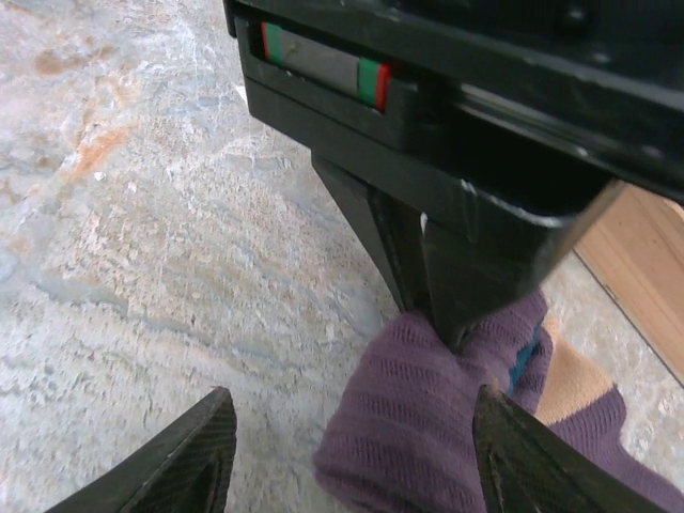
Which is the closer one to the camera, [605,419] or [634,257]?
[605,419]

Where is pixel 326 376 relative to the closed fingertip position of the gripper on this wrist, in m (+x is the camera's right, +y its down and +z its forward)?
(-0.009, 0.005, 0.043)

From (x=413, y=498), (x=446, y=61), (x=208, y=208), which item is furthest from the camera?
(x=208, y=208)

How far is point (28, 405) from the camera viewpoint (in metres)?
0.105

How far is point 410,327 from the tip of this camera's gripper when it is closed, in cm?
3.3

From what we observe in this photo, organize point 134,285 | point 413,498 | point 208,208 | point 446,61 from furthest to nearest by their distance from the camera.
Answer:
point 208,208
point 134,285
point 413,498
point 446,61

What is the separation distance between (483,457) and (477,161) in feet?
0.205

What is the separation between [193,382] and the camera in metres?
0.122

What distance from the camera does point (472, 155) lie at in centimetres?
6.2

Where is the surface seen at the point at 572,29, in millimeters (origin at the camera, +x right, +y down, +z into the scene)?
(25, -25, 46)

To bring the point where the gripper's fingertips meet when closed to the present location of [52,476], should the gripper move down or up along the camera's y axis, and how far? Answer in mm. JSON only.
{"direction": "down", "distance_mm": 19}

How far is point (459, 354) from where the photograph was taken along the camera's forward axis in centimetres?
12.1

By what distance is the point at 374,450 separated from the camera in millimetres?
105

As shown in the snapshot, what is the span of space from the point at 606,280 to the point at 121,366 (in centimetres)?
21.9

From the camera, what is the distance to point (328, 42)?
0.064m

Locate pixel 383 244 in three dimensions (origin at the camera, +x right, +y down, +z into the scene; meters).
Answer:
(0.008, -0.003, 0.093)

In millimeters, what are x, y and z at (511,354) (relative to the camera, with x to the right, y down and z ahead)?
(51, 30, 129)

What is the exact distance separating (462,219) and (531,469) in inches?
1.60

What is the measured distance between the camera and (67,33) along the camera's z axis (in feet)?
0.538

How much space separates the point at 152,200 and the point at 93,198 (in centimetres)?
1.8

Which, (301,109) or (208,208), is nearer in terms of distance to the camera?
(301,109)

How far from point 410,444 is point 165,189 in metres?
0.116

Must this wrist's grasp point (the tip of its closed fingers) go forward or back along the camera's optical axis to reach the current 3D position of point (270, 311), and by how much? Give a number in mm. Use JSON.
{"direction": "forward", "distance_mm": 46}

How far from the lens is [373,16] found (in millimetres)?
55

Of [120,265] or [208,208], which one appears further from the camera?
[208,208]

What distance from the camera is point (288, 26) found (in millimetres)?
69

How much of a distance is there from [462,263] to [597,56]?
3.7cm
